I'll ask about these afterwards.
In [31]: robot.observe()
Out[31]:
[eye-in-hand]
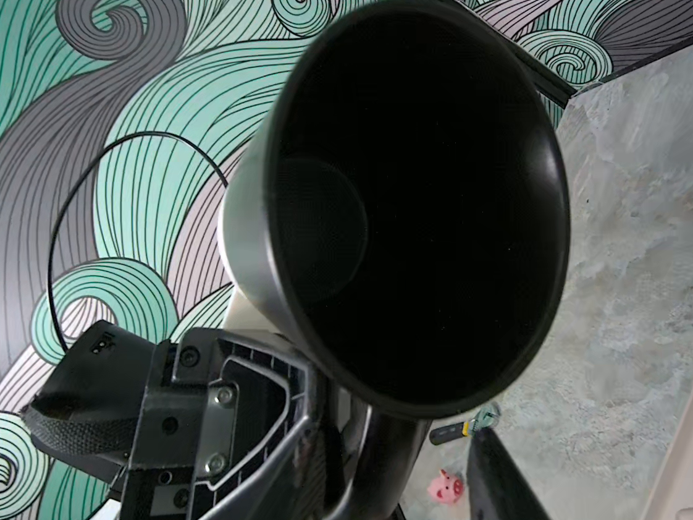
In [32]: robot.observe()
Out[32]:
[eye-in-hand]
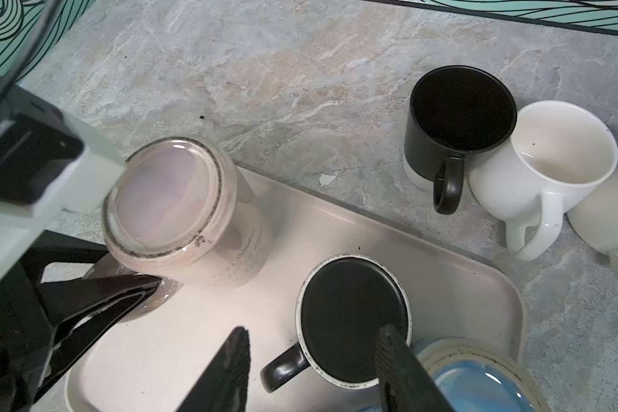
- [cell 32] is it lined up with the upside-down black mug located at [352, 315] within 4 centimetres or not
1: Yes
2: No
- 2
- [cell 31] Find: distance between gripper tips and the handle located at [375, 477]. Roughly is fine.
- 1 centimetre
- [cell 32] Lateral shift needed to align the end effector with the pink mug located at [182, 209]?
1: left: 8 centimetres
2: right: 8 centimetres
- 1
